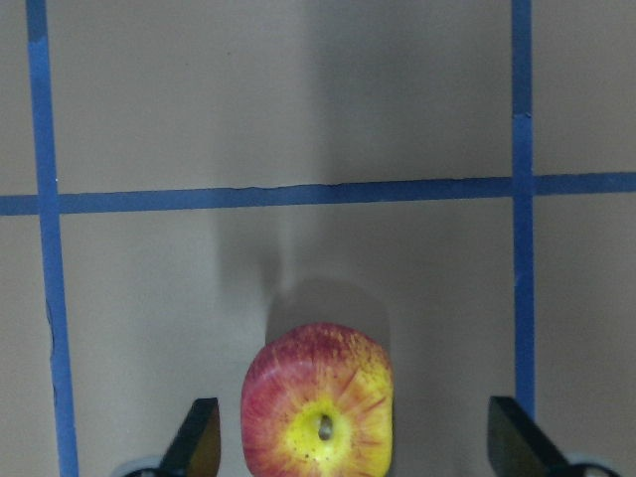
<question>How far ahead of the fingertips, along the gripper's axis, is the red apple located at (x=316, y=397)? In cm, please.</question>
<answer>1.8</answer>
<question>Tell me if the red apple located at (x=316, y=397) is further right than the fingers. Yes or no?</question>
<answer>No</answer>
